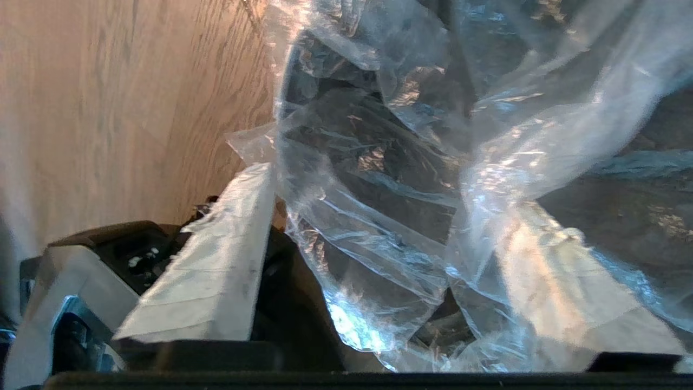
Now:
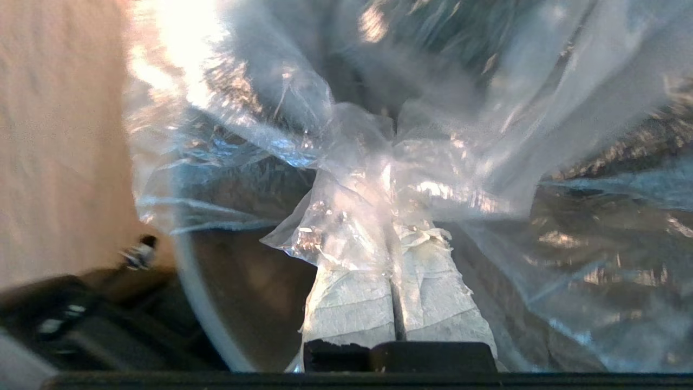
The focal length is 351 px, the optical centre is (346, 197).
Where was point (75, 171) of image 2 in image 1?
[151, 134]
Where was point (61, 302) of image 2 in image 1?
[145, 242]
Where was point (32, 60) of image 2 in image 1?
[126, 30]
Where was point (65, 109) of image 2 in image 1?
[149, 76]
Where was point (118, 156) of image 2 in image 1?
[191, 122]
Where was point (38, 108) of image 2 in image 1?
[126, 74]
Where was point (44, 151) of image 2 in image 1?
[126, 114]
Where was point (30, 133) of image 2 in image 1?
[116, 96]
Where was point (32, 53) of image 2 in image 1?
[127, 24]
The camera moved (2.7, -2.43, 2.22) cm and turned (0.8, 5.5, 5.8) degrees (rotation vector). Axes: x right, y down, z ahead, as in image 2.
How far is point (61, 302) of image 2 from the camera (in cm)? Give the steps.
Match in image 1: (145, 242)
Lens distortion: small
With the camera's turn undone = (145, 242) rotated by (-0.8, -5.5, -5.8) degrees = (103, 273)
Parallax in x = 103 - 61 = 42 px
Pixels from centre = 103 - 346 = -243 px
Depth = (focal length × move right - pixels from centre × move ahead) / parallax = (351 × 2.7 - (-243) × 2.22) / 42 = (947.7 - (-539.46)) / 42 = 1487.16 / 42 = 35.4 cm
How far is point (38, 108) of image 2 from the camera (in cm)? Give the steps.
Match in image 1: (126, 74)
Lens distortion: small
With the camera's turn undone = (126, 74) rotated by (-0.8, -5.5, -5.8) degrees = (65, 97)
Parallax in x = 65 - 38 = 27 px
Pixels from centre = 65 - 346 = -281 px
Depth = (focal length × move right - pixels from centre × move ahead) / parallax = (351 × 2.7 - (-281) × 2.22) / 27 = (947.7 - (-623.82)) / 27 = 1571.52 / 27 = 58.2 cm
